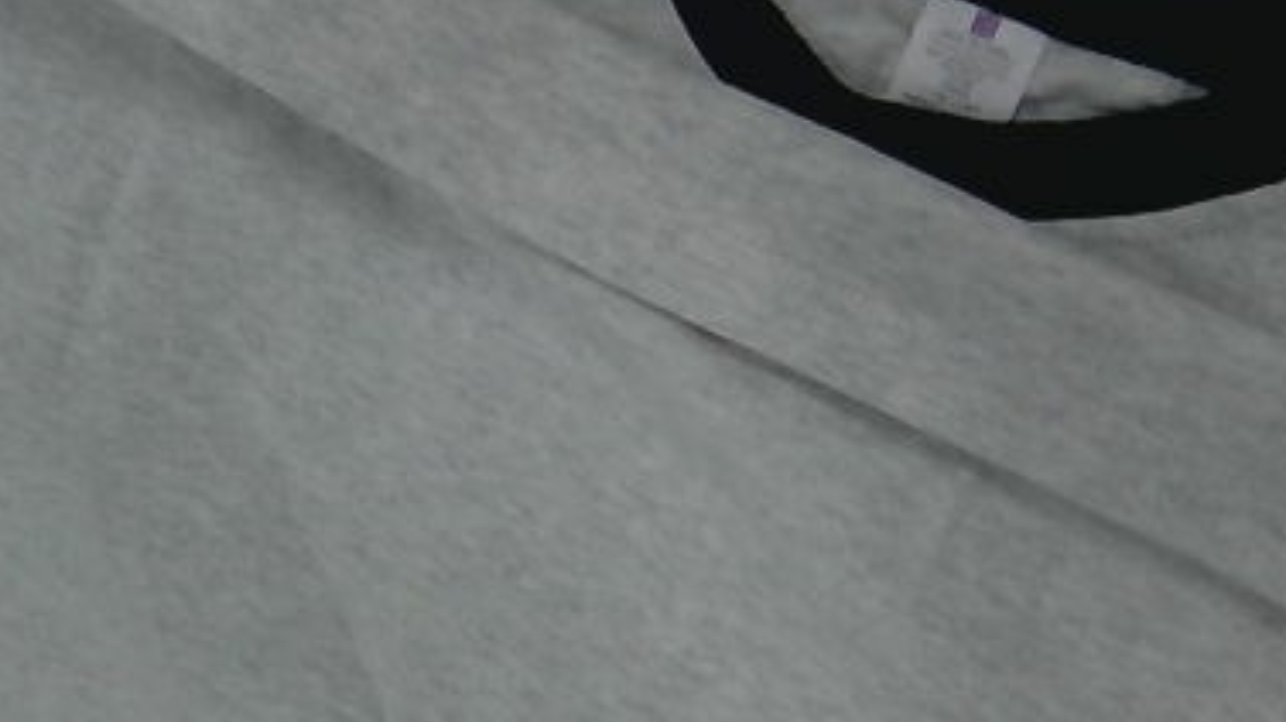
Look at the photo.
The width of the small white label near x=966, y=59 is 0.026 metres.
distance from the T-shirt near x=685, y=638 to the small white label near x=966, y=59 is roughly 0.144 metres
